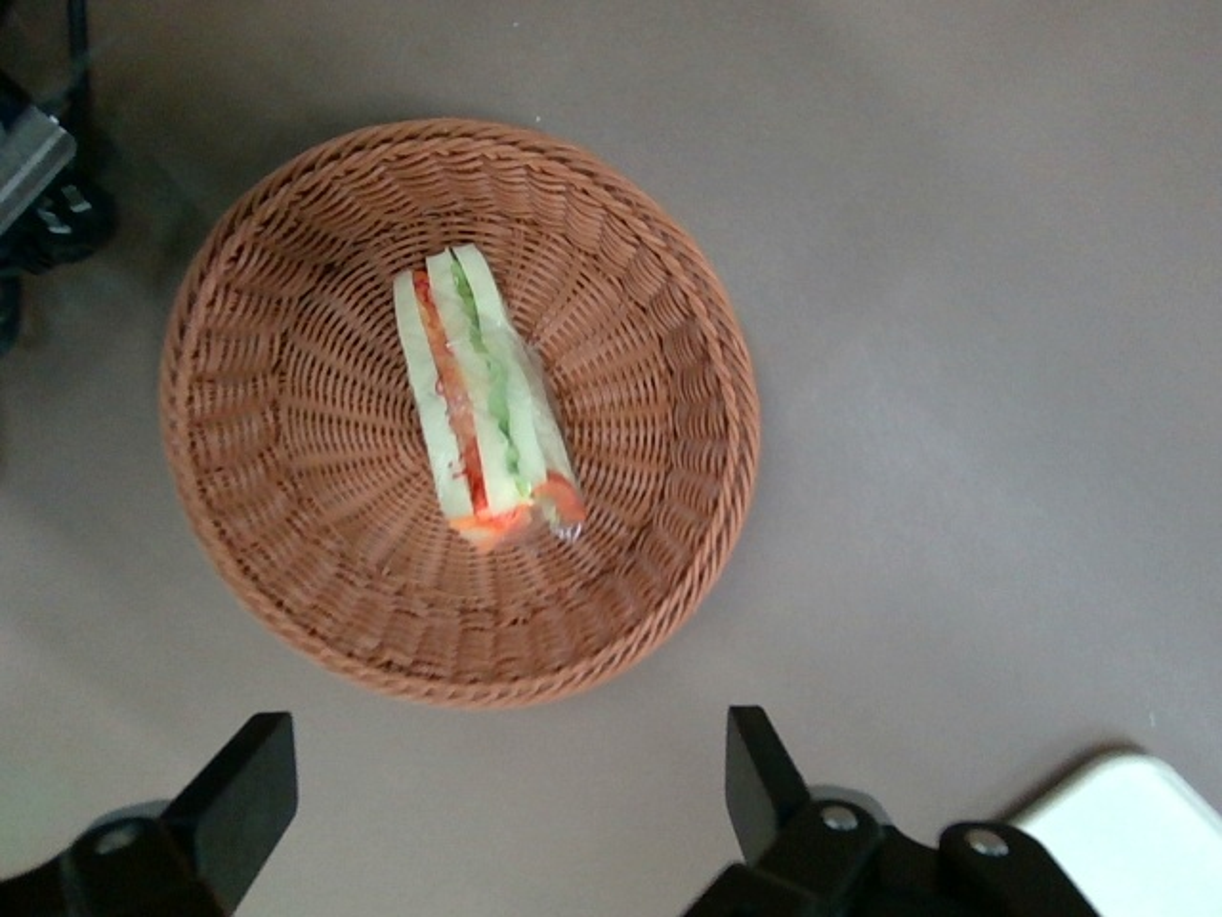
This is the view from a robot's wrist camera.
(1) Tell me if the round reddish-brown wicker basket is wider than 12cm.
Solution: Yes.
